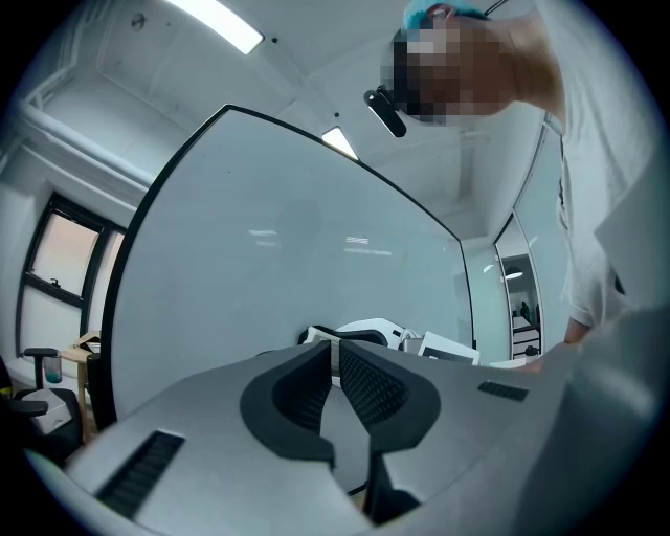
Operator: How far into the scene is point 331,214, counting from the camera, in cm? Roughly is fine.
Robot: 32
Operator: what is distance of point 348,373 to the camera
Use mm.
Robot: 96
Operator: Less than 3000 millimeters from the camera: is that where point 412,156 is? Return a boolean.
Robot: true
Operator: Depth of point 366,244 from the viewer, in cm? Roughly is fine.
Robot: 36
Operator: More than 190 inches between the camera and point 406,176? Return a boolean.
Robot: false
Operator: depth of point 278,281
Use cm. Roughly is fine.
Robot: 24
